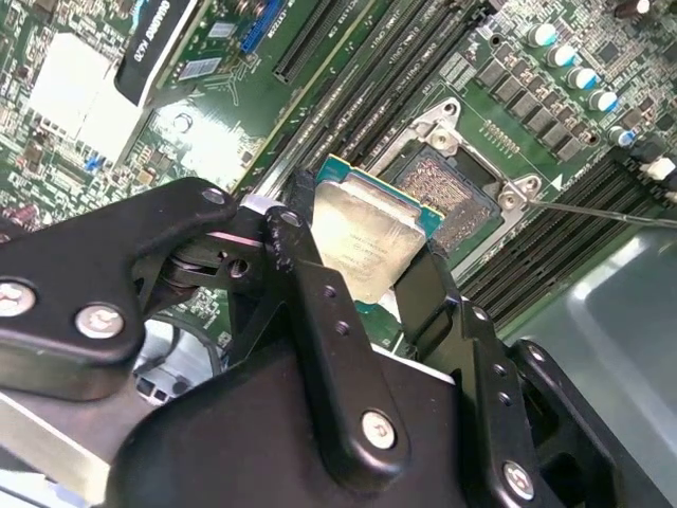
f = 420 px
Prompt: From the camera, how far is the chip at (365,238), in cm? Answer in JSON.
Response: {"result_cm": 14.4}

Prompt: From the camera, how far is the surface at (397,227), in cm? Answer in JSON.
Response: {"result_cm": 14.1}

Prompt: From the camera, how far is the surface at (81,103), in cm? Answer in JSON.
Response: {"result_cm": 18.8}

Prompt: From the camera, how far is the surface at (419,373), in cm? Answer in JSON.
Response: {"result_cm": 8.9}

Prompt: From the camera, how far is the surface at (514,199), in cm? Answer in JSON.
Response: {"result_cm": 20.1}

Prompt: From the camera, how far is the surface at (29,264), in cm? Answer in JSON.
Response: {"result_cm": 6.2}

